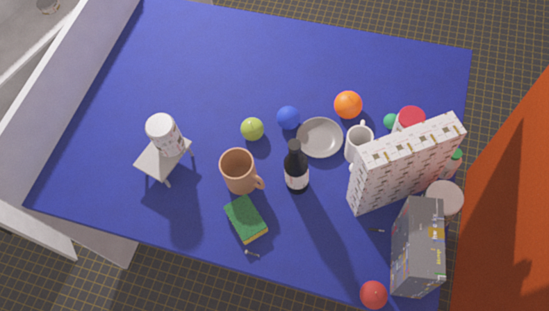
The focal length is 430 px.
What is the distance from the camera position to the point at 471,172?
74.80 inches

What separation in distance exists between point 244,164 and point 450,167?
20.86 inches

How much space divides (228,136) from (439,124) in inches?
23.31

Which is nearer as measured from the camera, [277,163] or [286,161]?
[286,161]

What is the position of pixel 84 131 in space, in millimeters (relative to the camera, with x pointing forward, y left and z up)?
(1296, 567, 70)

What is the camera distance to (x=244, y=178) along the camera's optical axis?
1.080 m

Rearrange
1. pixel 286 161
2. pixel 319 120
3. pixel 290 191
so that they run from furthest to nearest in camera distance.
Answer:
pixel 319 120, pixel 290 191, pixel 286 161

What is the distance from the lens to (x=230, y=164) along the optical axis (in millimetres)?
1167

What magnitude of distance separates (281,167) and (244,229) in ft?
0.684

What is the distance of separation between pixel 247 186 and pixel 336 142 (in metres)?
0.278

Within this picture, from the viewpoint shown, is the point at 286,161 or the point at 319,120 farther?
the point at 319,120

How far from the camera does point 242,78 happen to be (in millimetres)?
1340

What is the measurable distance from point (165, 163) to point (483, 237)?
1.121m

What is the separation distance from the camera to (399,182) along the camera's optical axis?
3.296ft

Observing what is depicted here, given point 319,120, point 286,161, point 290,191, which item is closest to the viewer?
point 286,161

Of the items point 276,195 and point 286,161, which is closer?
point 286,161

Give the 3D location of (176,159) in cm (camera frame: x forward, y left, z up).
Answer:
(115.3, 26.1, -1.1)

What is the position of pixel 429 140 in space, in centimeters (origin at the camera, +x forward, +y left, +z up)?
(87.7, -31.3, 2.9)

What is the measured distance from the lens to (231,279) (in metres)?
1.848

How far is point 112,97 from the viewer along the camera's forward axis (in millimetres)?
1346

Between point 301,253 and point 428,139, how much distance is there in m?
0.422

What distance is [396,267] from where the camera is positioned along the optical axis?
0.973 metres

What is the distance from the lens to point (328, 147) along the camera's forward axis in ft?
3.958
